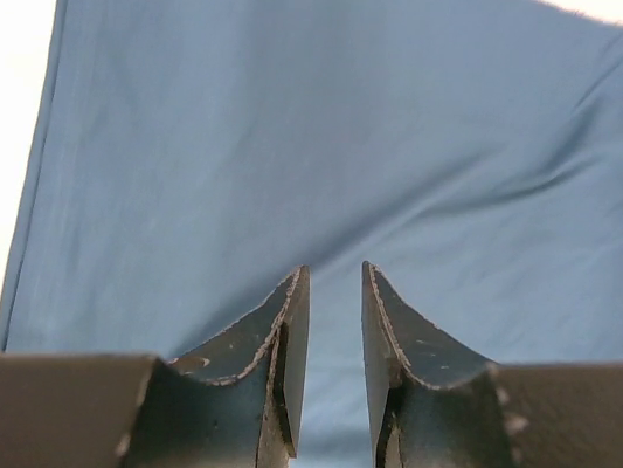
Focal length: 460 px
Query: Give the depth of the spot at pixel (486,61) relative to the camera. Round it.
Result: roughly 35 cm
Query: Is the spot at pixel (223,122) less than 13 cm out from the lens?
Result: no
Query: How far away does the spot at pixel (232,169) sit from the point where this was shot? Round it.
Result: roughly 32 cm
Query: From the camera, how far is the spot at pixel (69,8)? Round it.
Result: roughly 27 cm
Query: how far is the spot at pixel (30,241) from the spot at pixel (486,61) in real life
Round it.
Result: roughly 35 cm
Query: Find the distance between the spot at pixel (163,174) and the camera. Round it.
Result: roughly 31 cm
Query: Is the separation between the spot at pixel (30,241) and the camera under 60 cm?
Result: yes
